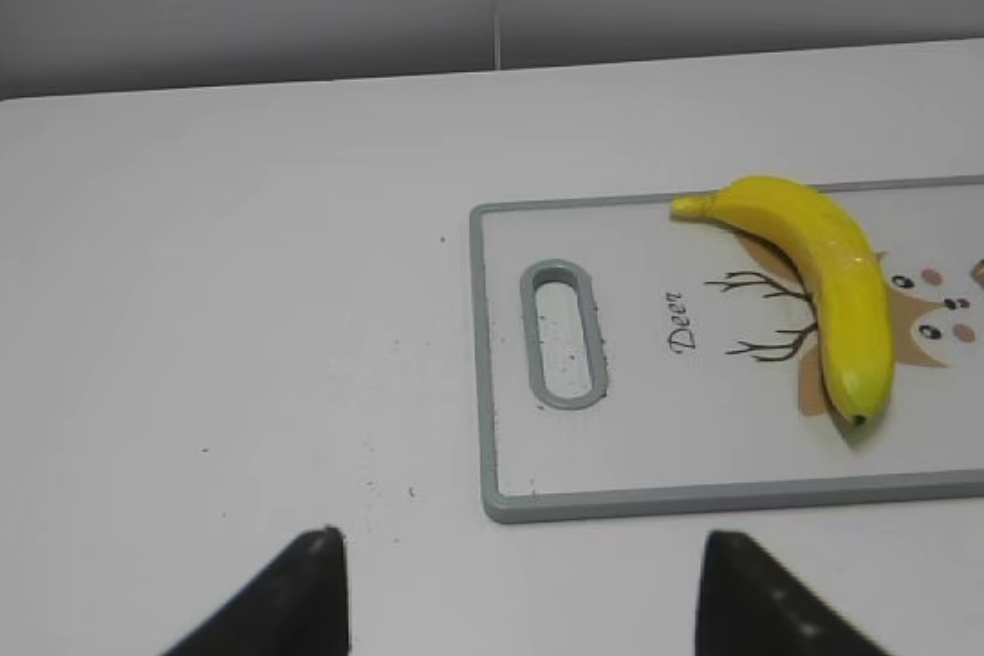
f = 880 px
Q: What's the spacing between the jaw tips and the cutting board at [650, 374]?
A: ~360 mm
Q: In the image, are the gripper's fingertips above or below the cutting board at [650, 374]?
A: below
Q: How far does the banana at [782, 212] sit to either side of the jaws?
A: 154 mm to the right
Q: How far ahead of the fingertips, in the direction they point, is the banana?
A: ~406 mm
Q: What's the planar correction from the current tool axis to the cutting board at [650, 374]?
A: 73 mm to the right / 98 mm down
